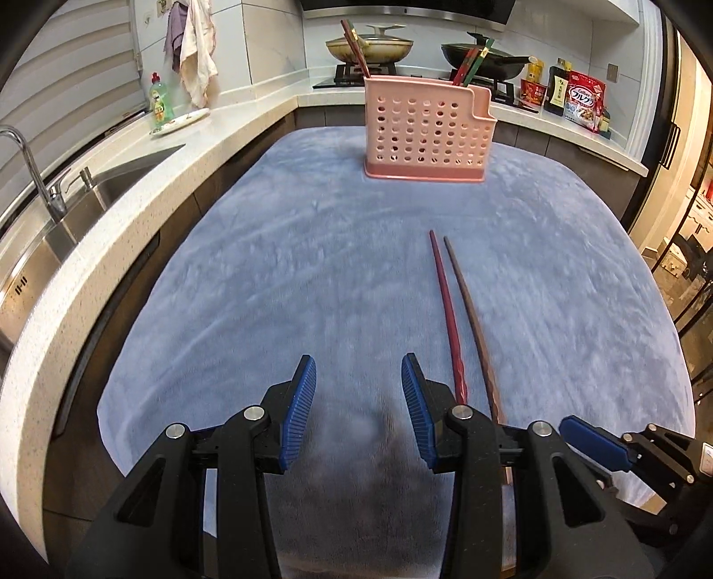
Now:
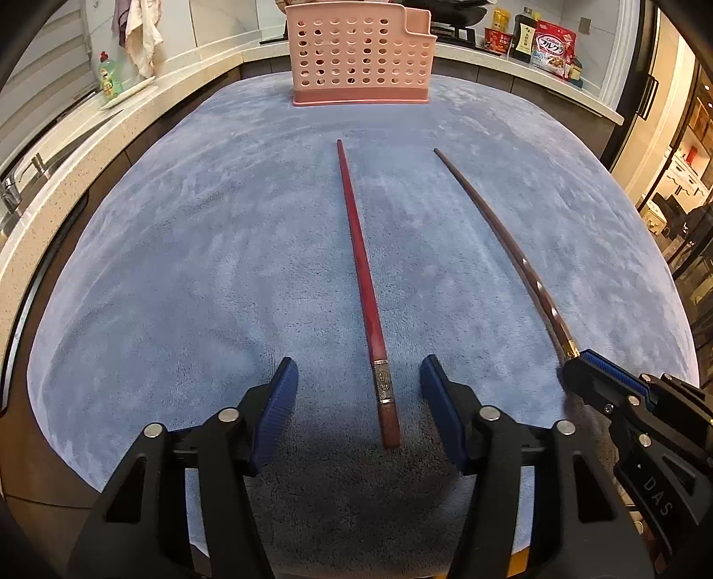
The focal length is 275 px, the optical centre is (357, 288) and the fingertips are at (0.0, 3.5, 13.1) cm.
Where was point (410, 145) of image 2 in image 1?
[477, 238]
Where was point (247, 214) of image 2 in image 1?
[355, 301]
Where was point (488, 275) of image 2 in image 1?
[534, 360]
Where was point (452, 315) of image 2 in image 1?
[510, 391]
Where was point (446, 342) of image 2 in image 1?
[505, 411]
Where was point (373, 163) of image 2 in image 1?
[450, 257]
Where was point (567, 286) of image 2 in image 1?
[588, 364]
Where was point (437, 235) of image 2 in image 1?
[501, 329]
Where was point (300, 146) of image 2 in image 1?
[386, 232]
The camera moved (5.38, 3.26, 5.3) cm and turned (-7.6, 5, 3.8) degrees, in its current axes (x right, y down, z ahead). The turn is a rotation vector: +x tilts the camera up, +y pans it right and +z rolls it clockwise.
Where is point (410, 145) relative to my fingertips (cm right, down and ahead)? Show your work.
In image 1: (477, 238)
Lens distortion: too large to triangulate
Depth by eye ≈ 23.2 cm
Right of the camera ≈ 5.0 cm
Down from the camera ≈ -13.6 cm
Offset = (right, down, depth) - fingertips = (5.0, -13.6, 23.2) - (0.0, 3.5, 13.1) = (5.0, -17.1, 10.1) cm
Between the fingers? no
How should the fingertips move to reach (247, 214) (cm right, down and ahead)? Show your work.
In image 1: (355, 301)
Lens distortion: too large to triangulate
Depth by eye ≈ 17.5 cm
Right of the camera ≈ -7.6 cm
Down from the camera ≈ -5.1 cm
Offset = (right, down, depth) - fingertips = (-7.6, -5.1, 17.5) - (0.0, 3.5, 13.1) = (-7.6, -8.6, 4.4) cm
Between the fingers? no
